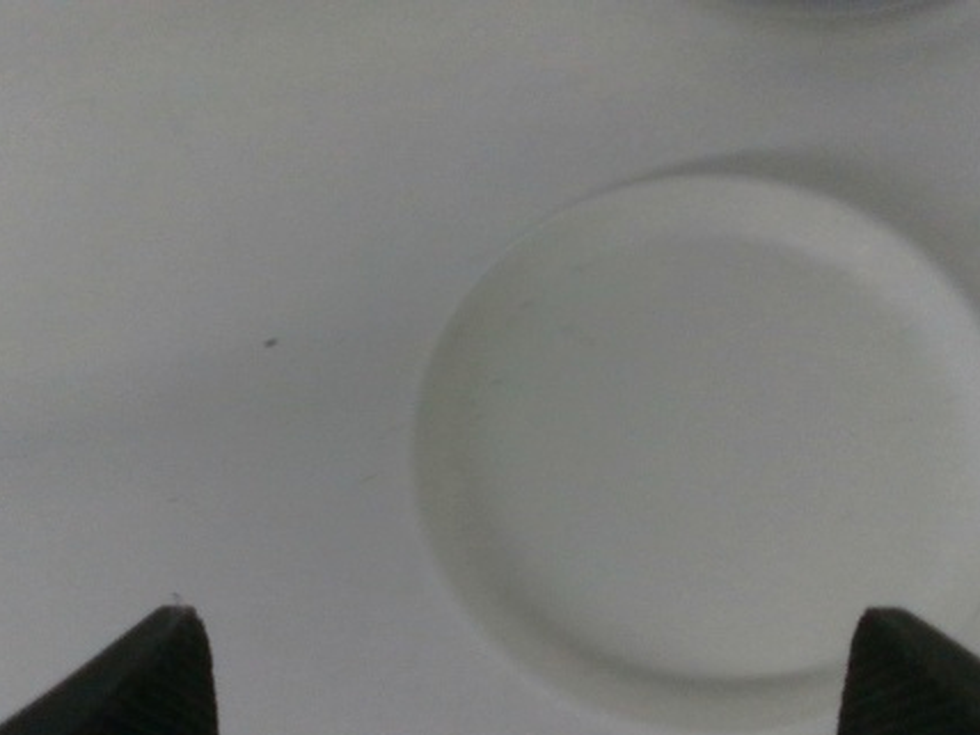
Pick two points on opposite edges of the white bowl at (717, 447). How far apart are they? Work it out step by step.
Real span ≈ 18.7 cm
Edge pixels: (477, 618), (952, 279)
Apparent span = sqrt((952 - 477)^2 + (618 - 279)^2) = 584 px
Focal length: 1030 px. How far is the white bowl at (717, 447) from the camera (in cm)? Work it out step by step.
Depth = focal length * real span / apparent span = 1030 * 18.7 / 584 = 33.0 cm
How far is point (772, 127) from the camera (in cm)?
37.0
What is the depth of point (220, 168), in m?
0.418
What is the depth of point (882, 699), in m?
0.106
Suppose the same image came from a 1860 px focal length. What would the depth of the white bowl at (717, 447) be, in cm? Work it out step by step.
Depth = focal length * real span / apparent span = 1860 * 18.7 / 584 = 59.6 cm
